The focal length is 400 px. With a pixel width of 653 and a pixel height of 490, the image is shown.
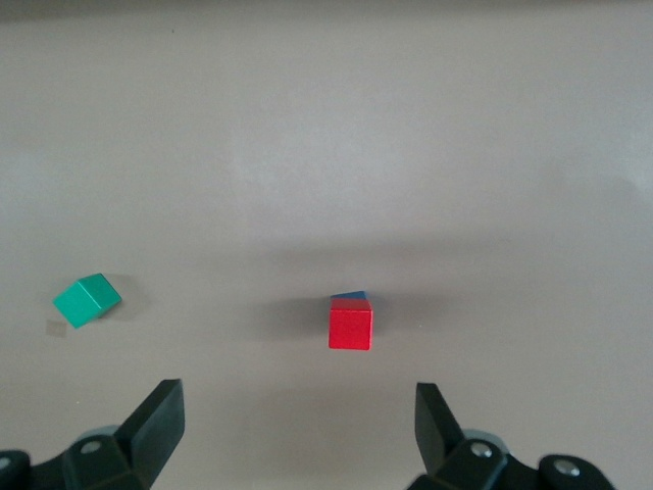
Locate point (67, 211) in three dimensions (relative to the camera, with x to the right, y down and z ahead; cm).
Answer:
(-36.6, -4.9, 54.9)

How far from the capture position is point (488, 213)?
53.7cm

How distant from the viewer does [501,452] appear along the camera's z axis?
0.102 m

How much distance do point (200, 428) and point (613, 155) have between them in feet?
2.290

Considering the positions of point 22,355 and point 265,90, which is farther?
point 22,355

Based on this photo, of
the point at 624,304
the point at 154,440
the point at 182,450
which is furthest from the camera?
the point at 182,450

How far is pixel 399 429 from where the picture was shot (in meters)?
0.580

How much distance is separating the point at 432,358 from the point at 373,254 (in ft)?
0.568

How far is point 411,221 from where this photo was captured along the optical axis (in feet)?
1.772

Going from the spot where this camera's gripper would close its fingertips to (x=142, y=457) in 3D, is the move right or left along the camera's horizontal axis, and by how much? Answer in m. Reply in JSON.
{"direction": "left", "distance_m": 0.045}

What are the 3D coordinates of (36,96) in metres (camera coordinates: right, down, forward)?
(-0.397, -0.203, 0.530)

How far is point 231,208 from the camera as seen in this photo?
0.543 metres

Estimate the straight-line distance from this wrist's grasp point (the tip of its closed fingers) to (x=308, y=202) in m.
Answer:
0.395

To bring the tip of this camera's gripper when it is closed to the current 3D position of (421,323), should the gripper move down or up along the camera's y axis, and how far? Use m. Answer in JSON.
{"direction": "down", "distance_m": 0.048}

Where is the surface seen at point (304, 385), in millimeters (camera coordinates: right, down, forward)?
(-36, 202, 574)

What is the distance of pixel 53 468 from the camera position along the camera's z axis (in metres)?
0.105

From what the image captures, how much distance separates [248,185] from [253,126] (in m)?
0.079

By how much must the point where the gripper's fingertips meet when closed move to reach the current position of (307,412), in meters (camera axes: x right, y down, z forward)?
(-0.021, 0.185, 0.416)

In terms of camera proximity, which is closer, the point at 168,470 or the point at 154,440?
the point at 154,440

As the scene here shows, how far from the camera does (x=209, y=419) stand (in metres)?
0.584

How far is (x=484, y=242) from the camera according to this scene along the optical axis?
542mm

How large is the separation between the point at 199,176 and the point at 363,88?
0.250m

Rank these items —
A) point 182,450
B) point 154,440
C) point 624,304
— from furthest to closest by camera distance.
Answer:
1. point 182,450
2. point 624,304
3. point 154,440

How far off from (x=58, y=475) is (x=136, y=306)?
0.509 meters

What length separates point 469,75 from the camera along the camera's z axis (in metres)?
0.514

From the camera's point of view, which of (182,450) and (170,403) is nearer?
(170,403)

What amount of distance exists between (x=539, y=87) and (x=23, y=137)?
2.290ft
